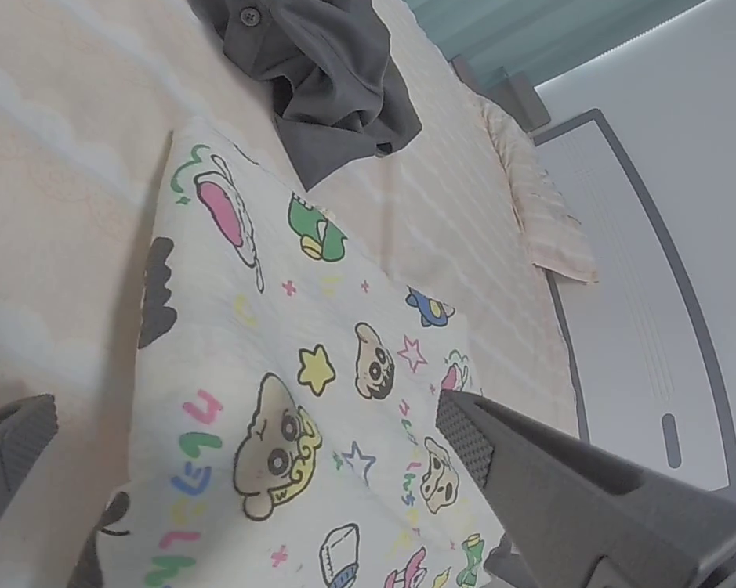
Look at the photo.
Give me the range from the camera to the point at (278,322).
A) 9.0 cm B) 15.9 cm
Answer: B) 15.9 cm
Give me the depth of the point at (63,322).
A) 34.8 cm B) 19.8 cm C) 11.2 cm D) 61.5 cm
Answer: C) 11.2 cm
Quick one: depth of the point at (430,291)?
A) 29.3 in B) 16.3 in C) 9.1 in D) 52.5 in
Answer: B) 16.3 in
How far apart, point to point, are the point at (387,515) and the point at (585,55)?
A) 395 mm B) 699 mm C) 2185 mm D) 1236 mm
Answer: C) 2185 mm
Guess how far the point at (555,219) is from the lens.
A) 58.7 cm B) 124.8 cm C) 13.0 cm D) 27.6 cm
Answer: B) 124.8 cm
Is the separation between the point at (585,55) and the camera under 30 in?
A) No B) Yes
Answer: A) No
